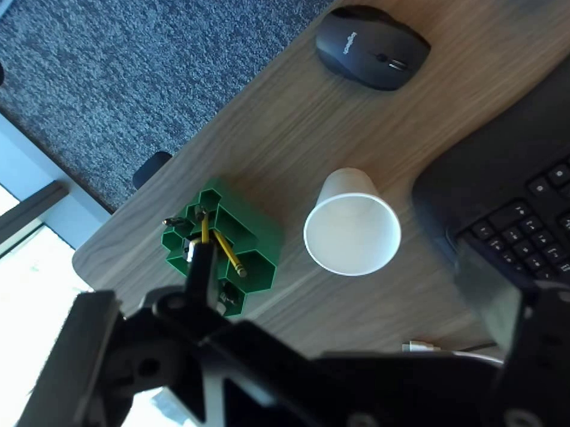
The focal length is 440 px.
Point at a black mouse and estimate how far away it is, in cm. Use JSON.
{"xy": [372, 50], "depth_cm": 40.2}
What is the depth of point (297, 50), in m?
0.45
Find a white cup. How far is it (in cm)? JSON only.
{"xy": [351, 233], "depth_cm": 46.8}
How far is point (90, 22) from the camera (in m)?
1.18
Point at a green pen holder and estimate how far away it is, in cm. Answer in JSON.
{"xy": [252, 233], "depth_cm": 48.3}
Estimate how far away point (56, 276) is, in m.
1.47
